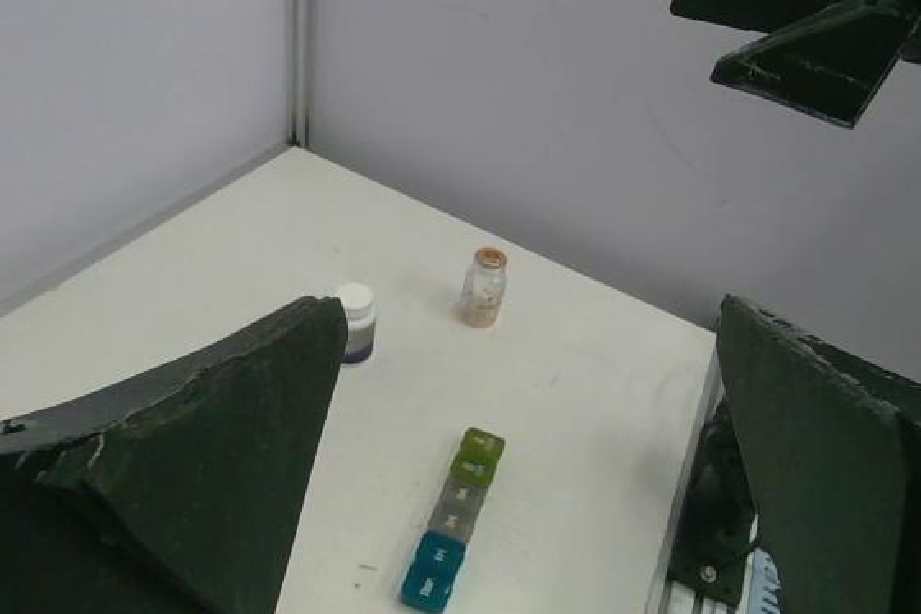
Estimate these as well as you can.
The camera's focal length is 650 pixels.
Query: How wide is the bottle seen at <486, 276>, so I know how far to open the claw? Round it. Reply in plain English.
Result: It's about 2 inches across.
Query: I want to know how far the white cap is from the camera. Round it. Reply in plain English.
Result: Its depth is about 27 inches.
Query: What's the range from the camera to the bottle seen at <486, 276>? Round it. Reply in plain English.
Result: Roughly 30 inches.
